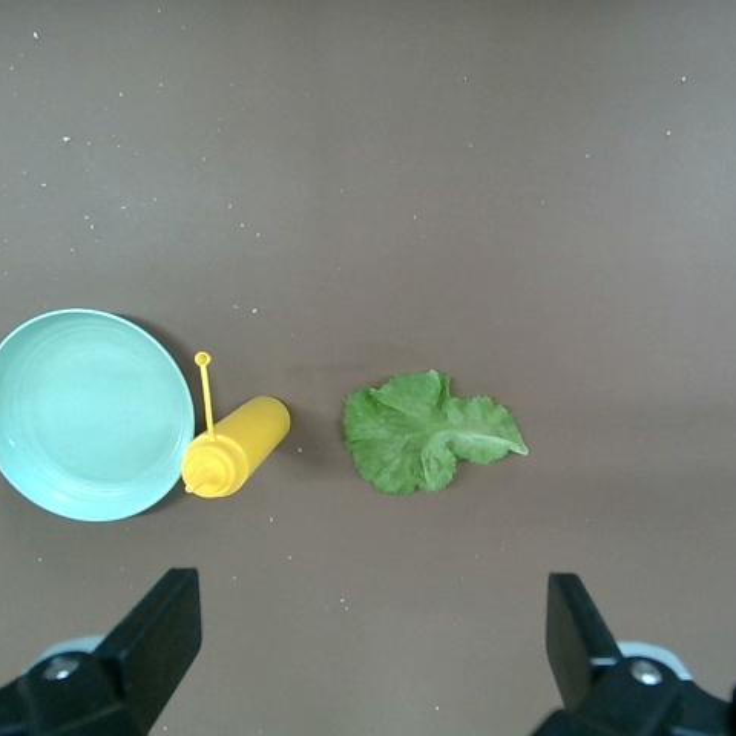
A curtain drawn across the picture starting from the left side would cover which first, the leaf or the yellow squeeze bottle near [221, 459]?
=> the yellow squeeze bottle
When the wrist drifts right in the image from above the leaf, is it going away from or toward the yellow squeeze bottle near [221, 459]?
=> away from
